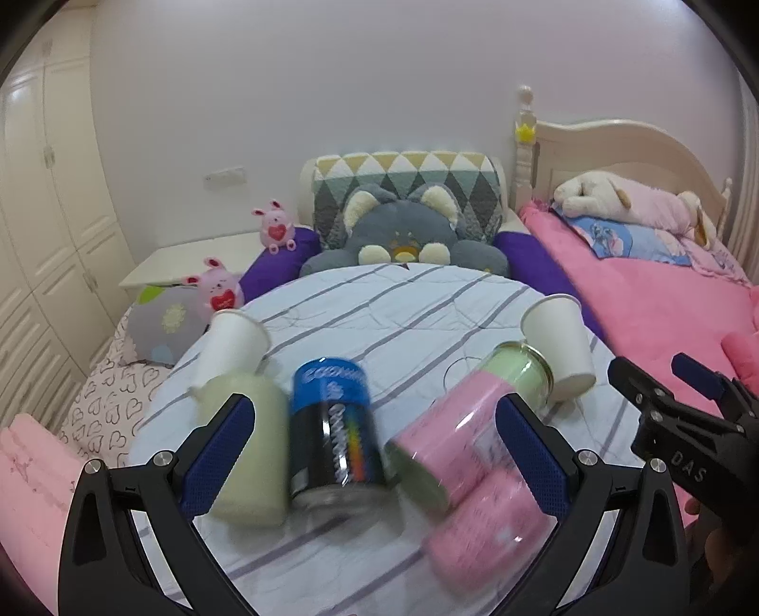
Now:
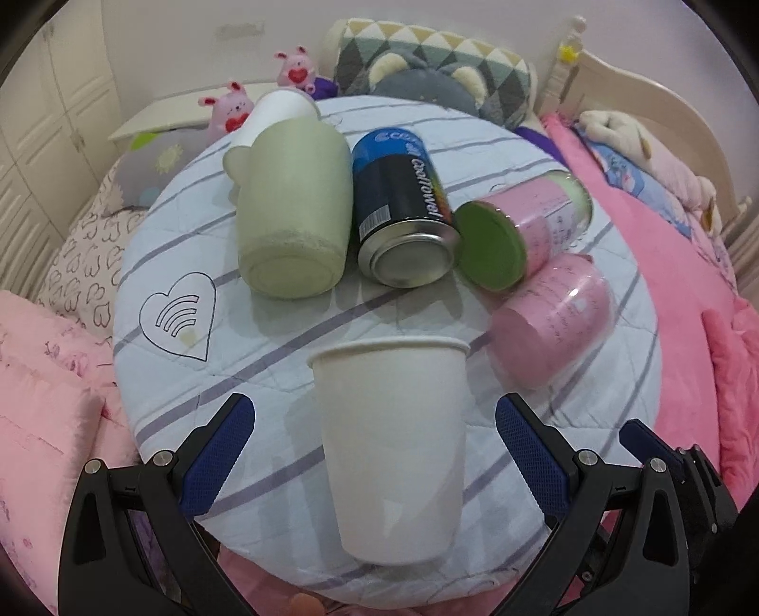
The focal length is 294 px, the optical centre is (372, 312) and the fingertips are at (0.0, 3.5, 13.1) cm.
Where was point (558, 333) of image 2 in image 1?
[472, 568]
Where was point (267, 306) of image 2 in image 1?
[239, 529]
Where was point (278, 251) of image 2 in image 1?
[228, 512]
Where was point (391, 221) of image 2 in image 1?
[309, 487]
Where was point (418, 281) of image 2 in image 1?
[356, 512]
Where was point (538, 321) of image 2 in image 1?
[450, 561]
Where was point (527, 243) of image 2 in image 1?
[449, 483]
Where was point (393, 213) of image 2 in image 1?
[310, 478]
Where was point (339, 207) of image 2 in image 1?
[271, 468]
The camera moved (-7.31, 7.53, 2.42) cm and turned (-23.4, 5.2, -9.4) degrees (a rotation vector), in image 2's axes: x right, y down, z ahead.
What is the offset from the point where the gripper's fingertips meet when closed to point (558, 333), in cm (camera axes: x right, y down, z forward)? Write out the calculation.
Same point in image 1: (472, 568)
Lens distortion: too large to triangulate
Depth by eye ≈ 12.7 cm
Right of the camera ≈ 9.4 cm
Down from the camera ≈ 1.1 cm
Offset = (right, down, depth) − fingertips = (9.4, 1.1, 12.7) − (0.0, 3.5, 13.1) = (9.4, -2.4, -0.4) cm
Would closing now pinch that exact spot? no
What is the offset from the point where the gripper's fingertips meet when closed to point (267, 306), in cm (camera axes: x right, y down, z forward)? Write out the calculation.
Same point in image 1: (239, 529)
Lens distortion: too large to triangulate
Depth by eye ≈ 17.0 cm
Right of the camera ≈ -6.4 cm
Down from the camera ≈ -0.3 cm
Offset = (right, down, depth) − fingertips = (-6.4, -0.3, 17.0) − (0.0, 3.5, 13.1) = (-6.4, -3.8, 3.9) cm
Would closing now pinch that exact spot? no
